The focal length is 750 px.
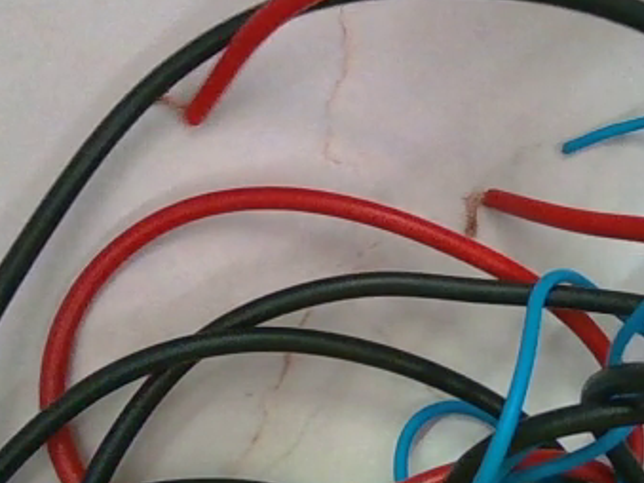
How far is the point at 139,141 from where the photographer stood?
112 mm

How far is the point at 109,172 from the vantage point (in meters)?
0.111

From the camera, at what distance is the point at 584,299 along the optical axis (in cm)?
9.4

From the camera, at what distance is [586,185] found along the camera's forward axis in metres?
0.118

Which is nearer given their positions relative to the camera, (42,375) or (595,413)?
(595,413)

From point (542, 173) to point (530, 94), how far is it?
0.044ft

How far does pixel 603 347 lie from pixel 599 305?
0.016 metres

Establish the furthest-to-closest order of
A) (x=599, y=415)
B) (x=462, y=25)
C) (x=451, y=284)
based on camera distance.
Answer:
(x=462, y=25), (x=451, y=284), (x=599, y=415)

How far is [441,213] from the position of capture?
115mm

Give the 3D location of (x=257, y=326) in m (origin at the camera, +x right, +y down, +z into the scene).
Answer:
(-0.009, 0.012, 0.105)

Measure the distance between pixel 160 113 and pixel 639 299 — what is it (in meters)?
0.072

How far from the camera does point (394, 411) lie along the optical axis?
0.357 ft

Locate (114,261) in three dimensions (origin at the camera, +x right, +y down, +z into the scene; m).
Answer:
(-0.028, 0.003, 0.107)

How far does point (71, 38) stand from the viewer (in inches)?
4.49

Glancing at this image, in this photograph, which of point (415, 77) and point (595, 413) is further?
point (415, 77)

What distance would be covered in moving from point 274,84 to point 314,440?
0.053 metres

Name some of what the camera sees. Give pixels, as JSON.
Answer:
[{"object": "blue wire", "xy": [496, 453]}]

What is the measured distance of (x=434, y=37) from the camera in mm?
119
